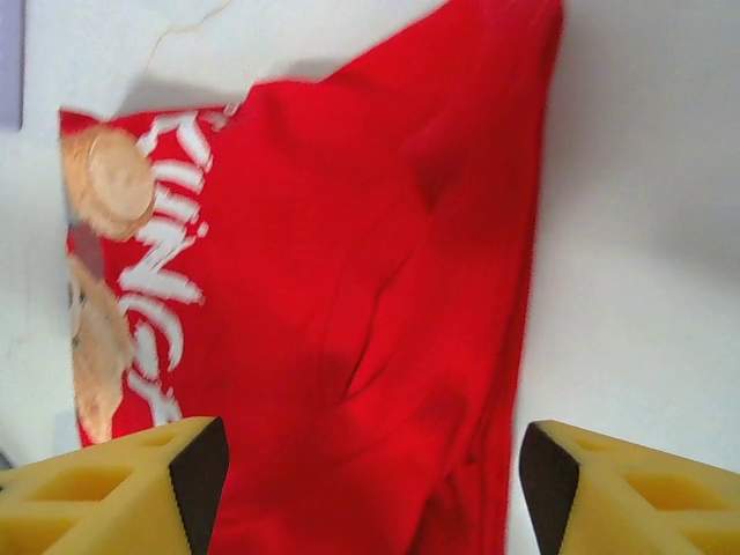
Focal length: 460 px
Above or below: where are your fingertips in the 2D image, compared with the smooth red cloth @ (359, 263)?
The fingertips appear below the smooth red cloth @ (359, 263) in the 2D image.
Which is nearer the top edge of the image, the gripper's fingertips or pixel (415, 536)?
The gripper's fingertips are closer to the top edge than pixel (415, 536).
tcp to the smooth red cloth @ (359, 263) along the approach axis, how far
The smooth red cloth @ (359, 263): 0.098 m.
